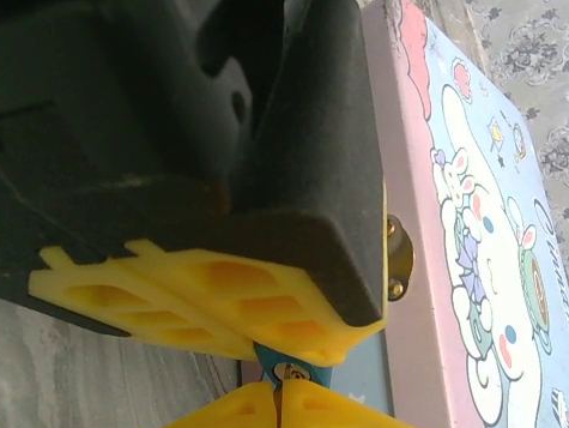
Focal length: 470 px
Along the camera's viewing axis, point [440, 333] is 11.0 centimetres out.
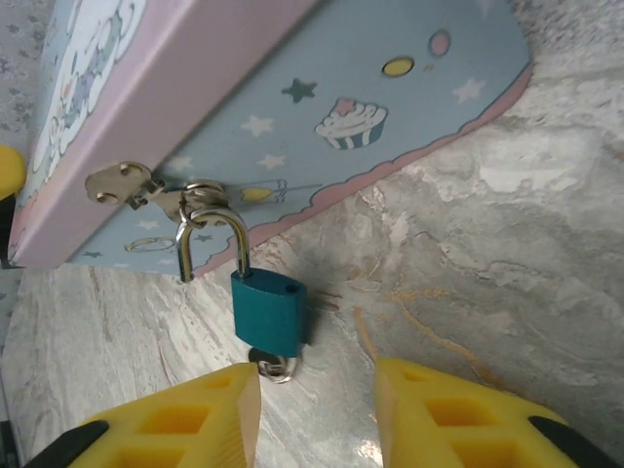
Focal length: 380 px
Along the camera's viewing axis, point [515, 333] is 8.3 centimetres out.
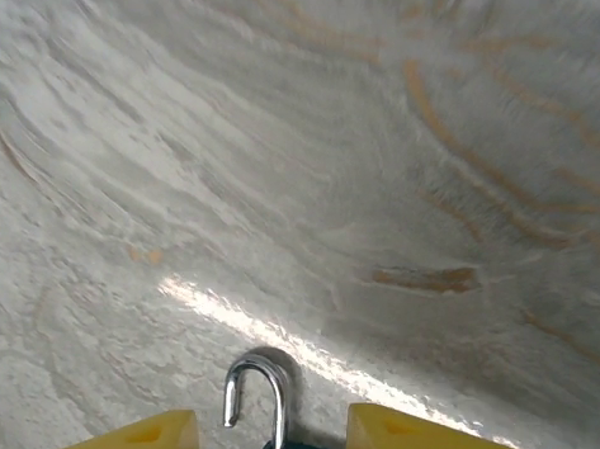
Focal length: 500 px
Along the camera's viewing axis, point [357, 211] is 12.2 centimetres out.
